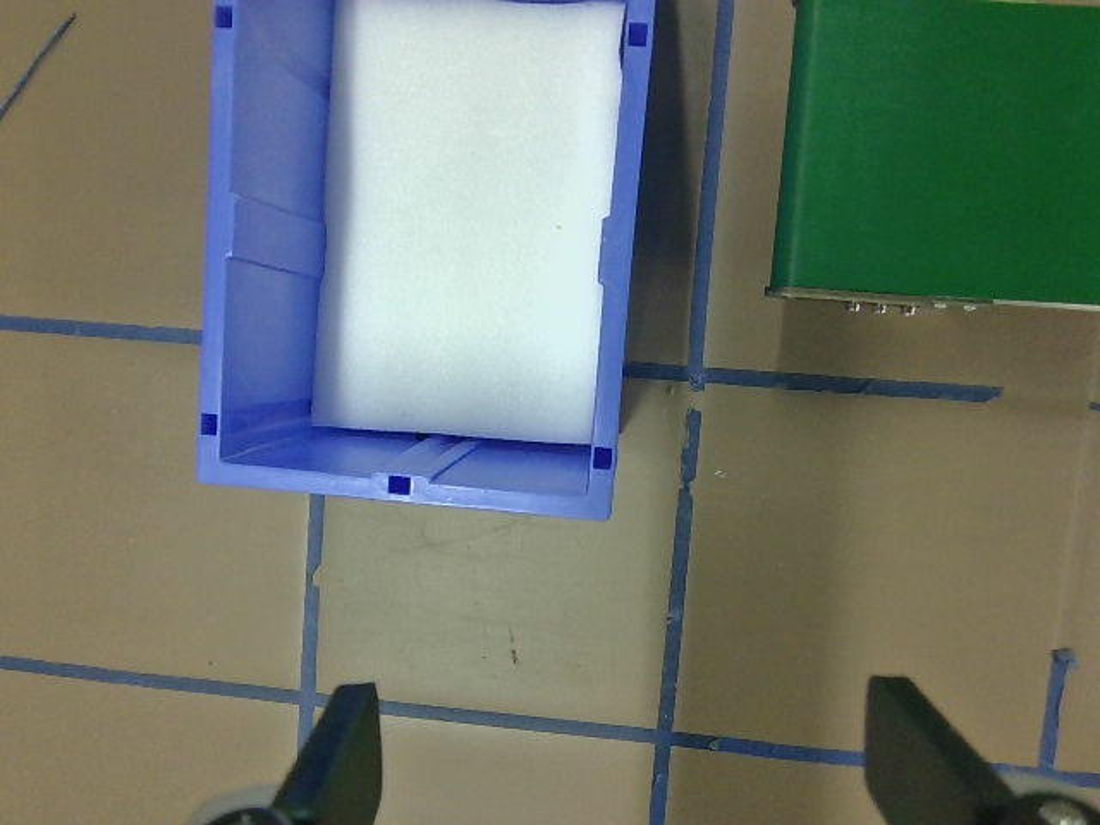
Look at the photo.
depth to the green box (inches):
16.0
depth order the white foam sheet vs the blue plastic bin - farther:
white foam sheet
